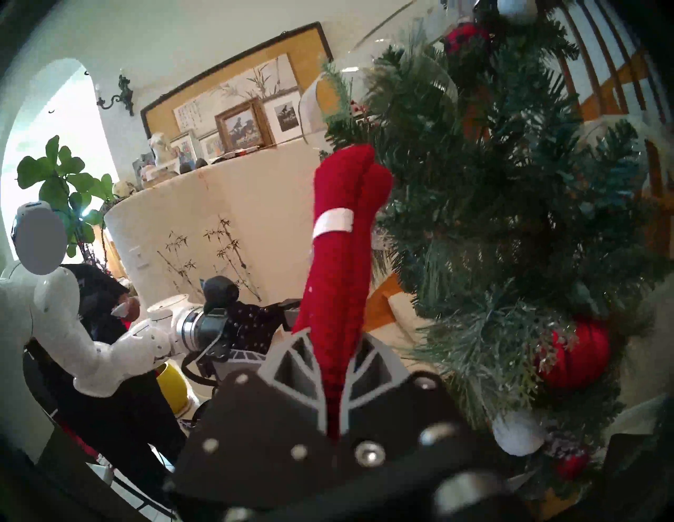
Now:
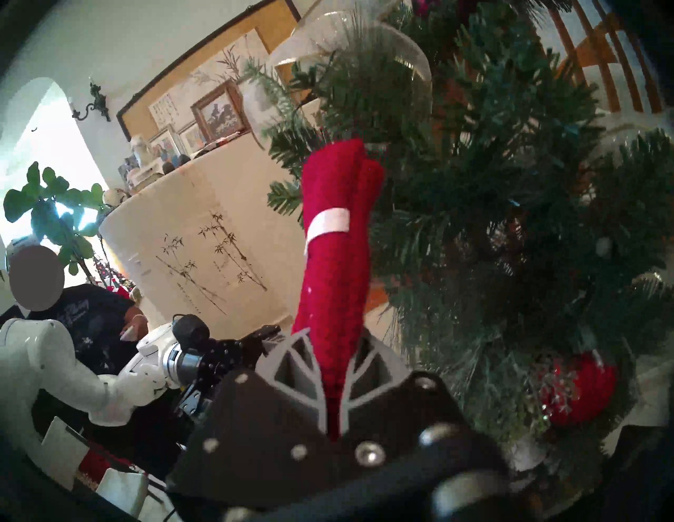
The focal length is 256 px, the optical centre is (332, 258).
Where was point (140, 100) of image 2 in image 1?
[166, 101]
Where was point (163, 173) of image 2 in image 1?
[179, 172]
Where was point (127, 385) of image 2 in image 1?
[125, 351]
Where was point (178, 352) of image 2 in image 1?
[199, 313]
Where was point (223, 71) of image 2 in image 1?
[251, 88]
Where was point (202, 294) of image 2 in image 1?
[196, 296]
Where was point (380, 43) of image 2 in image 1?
[420, 69]
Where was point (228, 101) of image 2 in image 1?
[252, 117]
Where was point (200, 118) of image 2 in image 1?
[222, 128]
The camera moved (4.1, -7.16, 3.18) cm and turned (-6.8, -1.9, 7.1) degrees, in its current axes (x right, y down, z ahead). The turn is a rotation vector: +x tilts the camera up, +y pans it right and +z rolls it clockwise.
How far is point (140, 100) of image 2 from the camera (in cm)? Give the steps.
Match in image 1: (166, 101)
Lens distortion: too large to triangulate
Depth by eye ≈ 151.5 cm
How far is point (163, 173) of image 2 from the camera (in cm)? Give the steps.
Match in image 1: (179, 172)
Lens distortion: too large to triangulate
Depth by eye ≈ 137.8 cm
